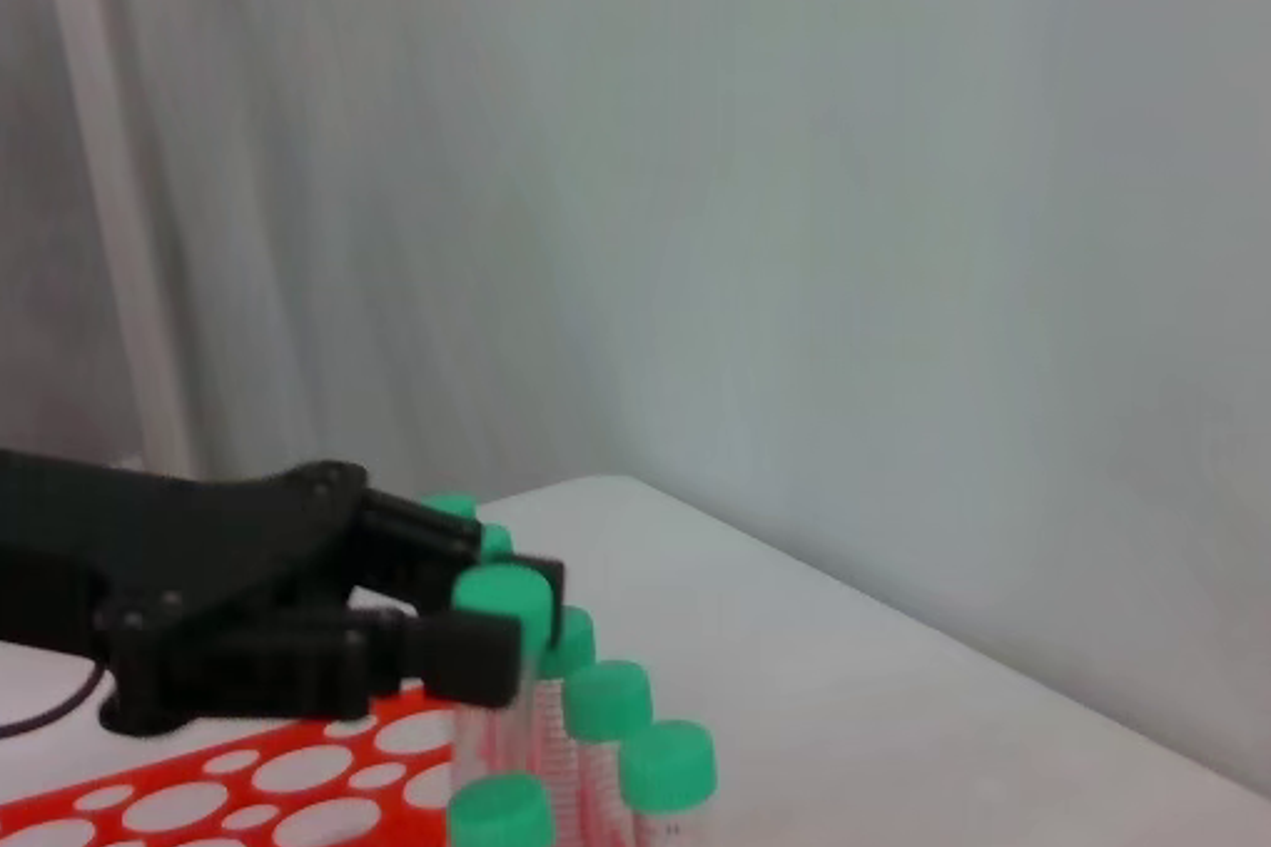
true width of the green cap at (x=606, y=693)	20 millimeters
